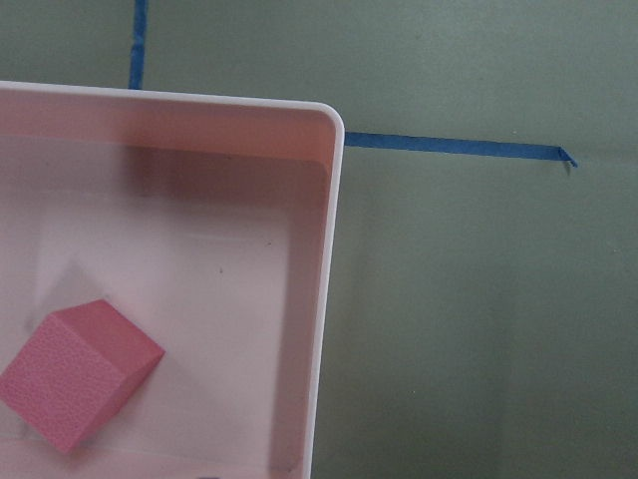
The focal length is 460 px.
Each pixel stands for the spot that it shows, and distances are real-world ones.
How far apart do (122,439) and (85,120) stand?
225 millimetres

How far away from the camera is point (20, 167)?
34.2 cm

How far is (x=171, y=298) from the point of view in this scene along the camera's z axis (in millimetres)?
334

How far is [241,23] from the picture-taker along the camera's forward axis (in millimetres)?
336

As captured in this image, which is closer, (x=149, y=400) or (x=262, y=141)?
(x=262, y=141)

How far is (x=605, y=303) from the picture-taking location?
0.32 meters

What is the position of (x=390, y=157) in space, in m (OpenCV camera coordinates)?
(0.050, -0.058, 0.328)

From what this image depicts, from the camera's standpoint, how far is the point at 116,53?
0.34 metres

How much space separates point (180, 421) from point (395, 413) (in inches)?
6.05

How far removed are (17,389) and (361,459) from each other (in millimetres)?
227

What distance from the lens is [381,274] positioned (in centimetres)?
32.7

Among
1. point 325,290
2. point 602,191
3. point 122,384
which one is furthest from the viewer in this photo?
point 602,191

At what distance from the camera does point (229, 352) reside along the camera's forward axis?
331 mm

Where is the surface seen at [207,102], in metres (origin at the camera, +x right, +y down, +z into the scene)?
(-0.056, -0.068, 0.230)

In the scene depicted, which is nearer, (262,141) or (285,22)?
(262,141)

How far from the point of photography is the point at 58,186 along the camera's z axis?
1.115 ft

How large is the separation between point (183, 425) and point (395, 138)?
0.26 m

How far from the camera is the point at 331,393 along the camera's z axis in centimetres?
32.8

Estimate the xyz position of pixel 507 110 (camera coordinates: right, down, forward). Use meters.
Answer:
(0.132, -0.090, 0.324)

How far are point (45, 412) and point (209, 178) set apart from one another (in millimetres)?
180

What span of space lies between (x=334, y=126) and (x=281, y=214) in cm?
11.5

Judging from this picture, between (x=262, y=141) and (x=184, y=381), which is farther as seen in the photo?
(x=184, y=381)

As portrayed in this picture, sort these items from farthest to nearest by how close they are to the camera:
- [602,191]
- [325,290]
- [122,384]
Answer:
1. [602,191]
2. [122,384]
3. [325,290]
